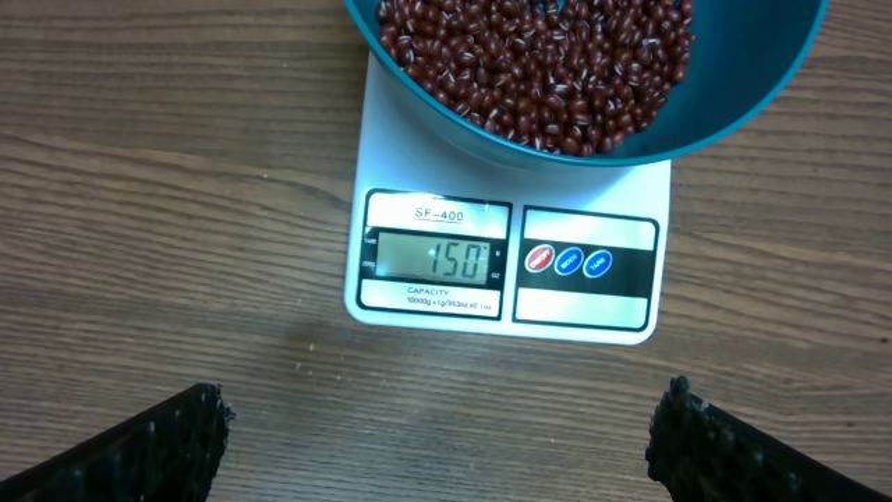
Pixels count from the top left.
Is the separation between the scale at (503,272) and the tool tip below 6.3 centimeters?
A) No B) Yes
A) No
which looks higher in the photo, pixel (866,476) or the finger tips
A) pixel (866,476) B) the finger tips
B) the finger tips
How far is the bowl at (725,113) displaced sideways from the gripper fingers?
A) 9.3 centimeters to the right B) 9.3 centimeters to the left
A) 9.3 centimeters to the right
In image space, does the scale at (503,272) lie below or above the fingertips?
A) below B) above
B) above
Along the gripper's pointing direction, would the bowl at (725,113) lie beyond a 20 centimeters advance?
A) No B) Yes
A) No
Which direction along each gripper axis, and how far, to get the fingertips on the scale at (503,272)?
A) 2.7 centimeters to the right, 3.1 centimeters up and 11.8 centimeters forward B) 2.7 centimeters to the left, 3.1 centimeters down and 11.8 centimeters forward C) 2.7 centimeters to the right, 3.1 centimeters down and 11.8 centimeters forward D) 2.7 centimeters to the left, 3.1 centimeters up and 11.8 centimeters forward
C) 2.7 centimeters to the right, 3.1 centimeters down and 11.8 centimeters forward
